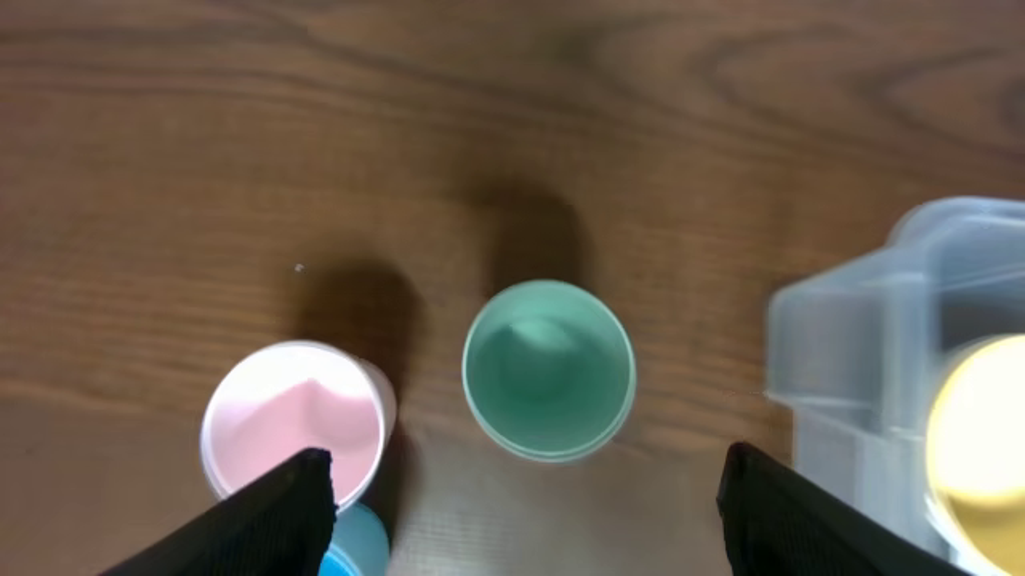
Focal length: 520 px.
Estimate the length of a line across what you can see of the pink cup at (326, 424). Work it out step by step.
Real size: about 8.2 cm
Edge pixels: (205, 415), (392, 430)
Size in pixels = sqrt((392 - 205)^2 + (430 - 415)^2) = 188 px
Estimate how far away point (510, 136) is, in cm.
32.9
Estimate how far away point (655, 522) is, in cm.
30.6
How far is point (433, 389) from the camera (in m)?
0.311
